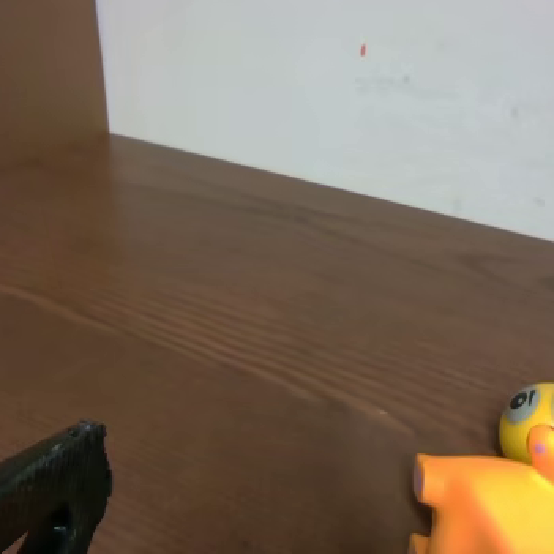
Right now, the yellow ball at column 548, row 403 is 22 cm from the gripper tips.
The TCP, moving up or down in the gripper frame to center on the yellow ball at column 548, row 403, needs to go 12 cm down.
